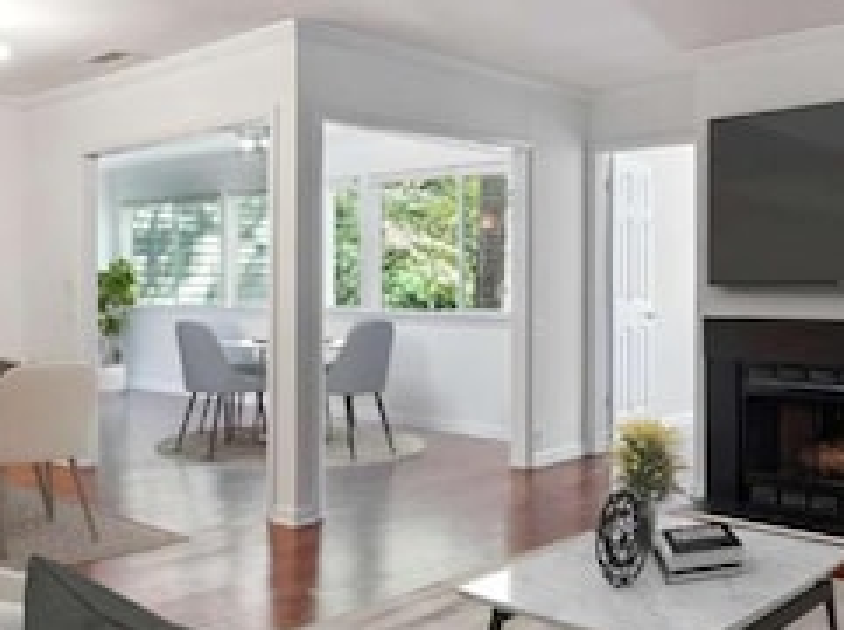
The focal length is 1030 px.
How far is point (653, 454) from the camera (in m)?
2.865
